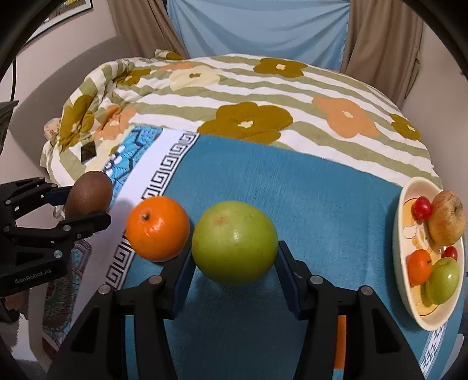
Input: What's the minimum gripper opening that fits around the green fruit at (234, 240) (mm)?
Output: It measures about 47 mm.
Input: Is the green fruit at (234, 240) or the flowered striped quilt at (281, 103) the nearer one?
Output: That's the green fruit.
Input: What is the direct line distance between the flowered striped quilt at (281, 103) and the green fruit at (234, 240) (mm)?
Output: I get 612 mm.
